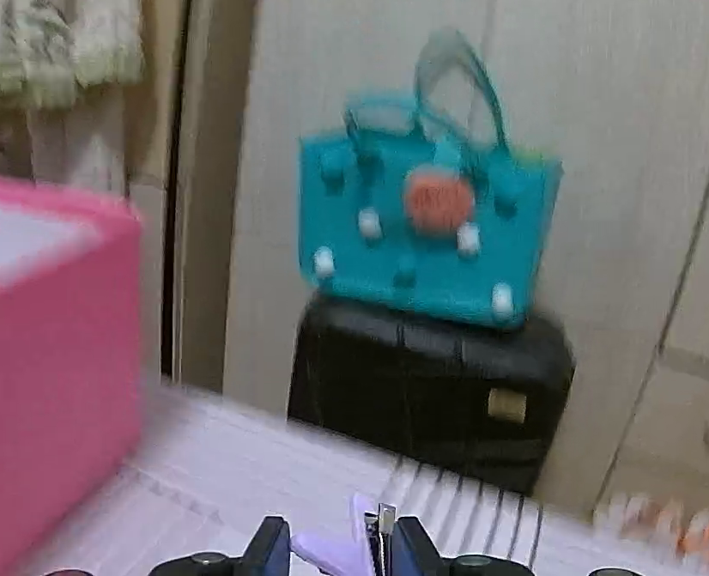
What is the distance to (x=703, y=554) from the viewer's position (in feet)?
2.777

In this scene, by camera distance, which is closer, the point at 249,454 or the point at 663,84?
the point at 249,454

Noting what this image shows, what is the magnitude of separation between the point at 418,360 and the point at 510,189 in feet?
0.765

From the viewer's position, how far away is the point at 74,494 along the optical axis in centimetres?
22.2

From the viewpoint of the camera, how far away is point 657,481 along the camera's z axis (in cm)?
94.8

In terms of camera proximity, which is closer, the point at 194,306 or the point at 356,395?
the point at 356,395

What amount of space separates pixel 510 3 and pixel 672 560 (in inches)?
30.34

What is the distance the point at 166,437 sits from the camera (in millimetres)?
284

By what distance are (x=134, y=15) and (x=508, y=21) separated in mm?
614

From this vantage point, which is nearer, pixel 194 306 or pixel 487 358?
pixel 487 358

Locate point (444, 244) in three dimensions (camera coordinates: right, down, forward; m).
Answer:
(0.108, -0.054, 0.771)

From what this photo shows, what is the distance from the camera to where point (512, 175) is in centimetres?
72.5

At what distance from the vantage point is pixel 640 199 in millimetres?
838

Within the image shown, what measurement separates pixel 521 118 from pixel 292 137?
1.128 feet

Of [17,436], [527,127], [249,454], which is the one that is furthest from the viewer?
[527,127]

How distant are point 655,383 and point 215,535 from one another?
0.850 metres

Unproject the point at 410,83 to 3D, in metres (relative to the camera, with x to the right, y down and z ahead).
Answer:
(0.081, -0.297, 0.893)

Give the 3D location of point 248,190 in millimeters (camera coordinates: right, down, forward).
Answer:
(-168, -159, 1018)

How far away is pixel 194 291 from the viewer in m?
1.262

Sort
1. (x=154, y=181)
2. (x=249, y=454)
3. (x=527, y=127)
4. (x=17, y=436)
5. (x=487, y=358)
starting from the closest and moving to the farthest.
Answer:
(x=17, y=436)
(x=249, y=454)
(x=487, y=358)
(x=527, y=127)
(x=154, y=181)

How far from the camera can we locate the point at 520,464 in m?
0.779

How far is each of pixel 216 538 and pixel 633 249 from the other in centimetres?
79.3

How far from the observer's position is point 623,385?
3.029ft
